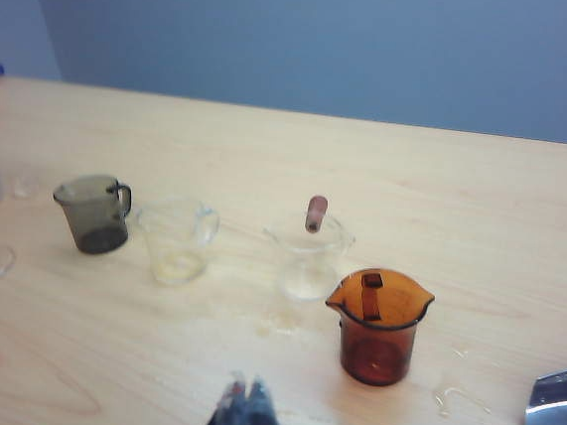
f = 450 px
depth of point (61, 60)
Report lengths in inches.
56.9 inches.
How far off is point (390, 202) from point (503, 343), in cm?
21.3 centimeters.
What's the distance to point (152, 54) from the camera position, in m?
1.271 meters.
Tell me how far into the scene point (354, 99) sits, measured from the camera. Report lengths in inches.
41.3 inches.
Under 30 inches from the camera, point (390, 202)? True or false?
True.
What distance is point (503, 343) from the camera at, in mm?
337 millimeters.
